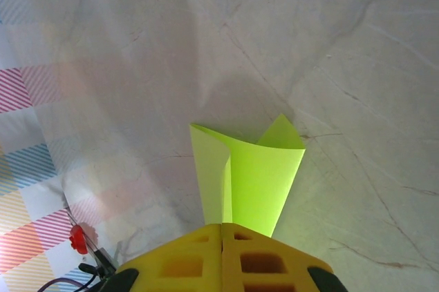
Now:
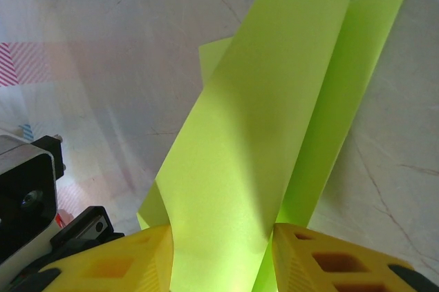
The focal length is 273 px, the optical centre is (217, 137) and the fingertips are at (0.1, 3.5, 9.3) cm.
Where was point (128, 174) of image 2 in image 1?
[153, 192]
